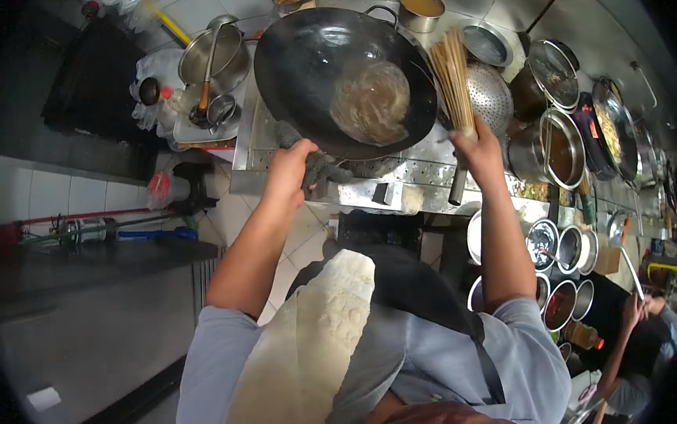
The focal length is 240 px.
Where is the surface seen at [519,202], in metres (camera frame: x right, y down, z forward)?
(0.603, -0.028, 0.633)

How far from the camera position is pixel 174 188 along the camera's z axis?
4.174ft

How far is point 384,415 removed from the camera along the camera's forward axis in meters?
0.132

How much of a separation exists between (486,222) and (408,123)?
1.025ft

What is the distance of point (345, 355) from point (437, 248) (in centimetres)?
131.0

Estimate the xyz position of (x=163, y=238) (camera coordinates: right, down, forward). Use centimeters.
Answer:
(-130.2, 20.2, 144.0)

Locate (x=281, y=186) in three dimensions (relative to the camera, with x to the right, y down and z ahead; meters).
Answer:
(-0.080, -0.036, 0.330)

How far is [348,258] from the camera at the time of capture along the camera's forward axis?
251 millimetres

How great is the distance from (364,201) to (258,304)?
40.4cm

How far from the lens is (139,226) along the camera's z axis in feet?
4.206

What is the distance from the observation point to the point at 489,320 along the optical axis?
0.224 m

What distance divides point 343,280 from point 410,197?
0.482 metres

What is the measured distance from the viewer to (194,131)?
77.3cm

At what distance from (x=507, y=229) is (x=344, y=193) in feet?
1.419

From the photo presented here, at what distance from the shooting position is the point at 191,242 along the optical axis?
1533mm

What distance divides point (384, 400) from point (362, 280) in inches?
4.85

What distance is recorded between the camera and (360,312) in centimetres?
21.1

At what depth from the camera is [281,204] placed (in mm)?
333
